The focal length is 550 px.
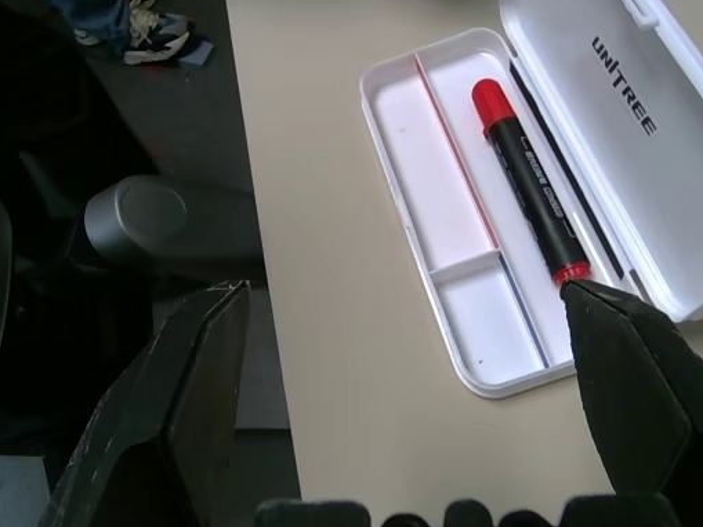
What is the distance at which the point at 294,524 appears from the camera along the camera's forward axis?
0.198ft

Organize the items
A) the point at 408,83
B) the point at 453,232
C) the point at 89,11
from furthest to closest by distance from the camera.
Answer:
the point at 89,11, the point at 408,83, the point at 453,232

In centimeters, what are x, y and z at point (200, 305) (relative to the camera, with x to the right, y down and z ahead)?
(-2.8, 0.8, 10.4)

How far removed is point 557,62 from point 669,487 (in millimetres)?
244

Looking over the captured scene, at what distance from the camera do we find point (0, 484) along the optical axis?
1161mm

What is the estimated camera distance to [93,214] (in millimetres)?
461

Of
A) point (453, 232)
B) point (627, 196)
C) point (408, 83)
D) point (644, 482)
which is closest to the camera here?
point (644, 482)

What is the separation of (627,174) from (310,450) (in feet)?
0.627

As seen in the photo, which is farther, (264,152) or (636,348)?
(264,152)

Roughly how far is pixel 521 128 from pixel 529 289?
0.088 meters

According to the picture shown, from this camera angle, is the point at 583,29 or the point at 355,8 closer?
the point at 583,29

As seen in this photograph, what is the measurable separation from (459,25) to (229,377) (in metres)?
0.301

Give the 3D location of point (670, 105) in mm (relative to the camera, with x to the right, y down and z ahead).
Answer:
(120, -60, 200)

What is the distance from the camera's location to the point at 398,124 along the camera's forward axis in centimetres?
31.6

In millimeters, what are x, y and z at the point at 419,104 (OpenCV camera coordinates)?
(40, -94, 319)

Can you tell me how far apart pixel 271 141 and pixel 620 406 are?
277 millimetres

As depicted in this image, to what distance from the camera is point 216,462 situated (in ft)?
0.315

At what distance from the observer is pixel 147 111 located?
4.709ft

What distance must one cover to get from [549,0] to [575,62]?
0.036 meters

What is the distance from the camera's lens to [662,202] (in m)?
0.218

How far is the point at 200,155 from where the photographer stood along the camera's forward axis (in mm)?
1338

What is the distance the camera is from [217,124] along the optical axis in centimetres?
136.8

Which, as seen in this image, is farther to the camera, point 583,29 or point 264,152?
point 264,152
